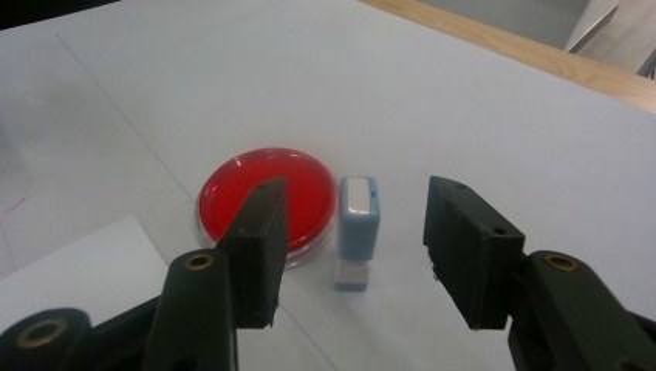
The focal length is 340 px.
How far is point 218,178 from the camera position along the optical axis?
0.194m

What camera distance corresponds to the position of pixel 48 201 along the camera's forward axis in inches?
8.00

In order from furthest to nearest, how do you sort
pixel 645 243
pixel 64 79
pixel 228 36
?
pixel 228 36 > pixel 64 79 > pixel 645 243

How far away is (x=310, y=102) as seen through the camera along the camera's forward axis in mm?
266

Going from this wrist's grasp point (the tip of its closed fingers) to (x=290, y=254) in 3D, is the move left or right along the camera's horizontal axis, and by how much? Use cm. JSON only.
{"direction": "left", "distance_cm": 2.7}

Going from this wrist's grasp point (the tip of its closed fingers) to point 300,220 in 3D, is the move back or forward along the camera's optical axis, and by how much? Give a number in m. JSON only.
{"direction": "forward", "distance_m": 0.062}

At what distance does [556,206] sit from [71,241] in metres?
0.275

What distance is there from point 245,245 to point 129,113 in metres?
0.245

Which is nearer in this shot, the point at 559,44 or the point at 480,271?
the point at 480,271

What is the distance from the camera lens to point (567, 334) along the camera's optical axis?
0.052 metres

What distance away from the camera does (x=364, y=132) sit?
0.790 feet

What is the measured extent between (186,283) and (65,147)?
24.0 centimetres

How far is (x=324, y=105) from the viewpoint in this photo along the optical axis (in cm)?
26.4

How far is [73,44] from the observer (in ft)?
1.100

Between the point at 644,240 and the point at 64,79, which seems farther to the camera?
the point at 64,79

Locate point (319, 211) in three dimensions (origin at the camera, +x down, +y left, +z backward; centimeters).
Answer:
(1.3, 0.4, -17.8)

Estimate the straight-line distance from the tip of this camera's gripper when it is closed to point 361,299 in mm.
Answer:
66

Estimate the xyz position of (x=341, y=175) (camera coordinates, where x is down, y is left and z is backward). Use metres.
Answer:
(-0.007, -0.009, -0.213)

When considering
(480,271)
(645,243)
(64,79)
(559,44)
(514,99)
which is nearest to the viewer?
(480,271)

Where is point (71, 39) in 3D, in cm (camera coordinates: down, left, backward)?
(-15.1, 26.1, -34.2)

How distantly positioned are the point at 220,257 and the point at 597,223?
0.685 ft

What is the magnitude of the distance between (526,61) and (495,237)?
35.4 cm

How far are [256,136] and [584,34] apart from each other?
74.21 inches

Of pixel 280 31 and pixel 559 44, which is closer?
pixel 280 31

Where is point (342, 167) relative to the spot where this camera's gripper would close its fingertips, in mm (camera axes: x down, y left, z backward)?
(-20, -2, -105)

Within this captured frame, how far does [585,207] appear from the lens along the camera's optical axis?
193 mm

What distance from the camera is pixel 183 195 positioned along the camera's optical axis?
20.5 cm
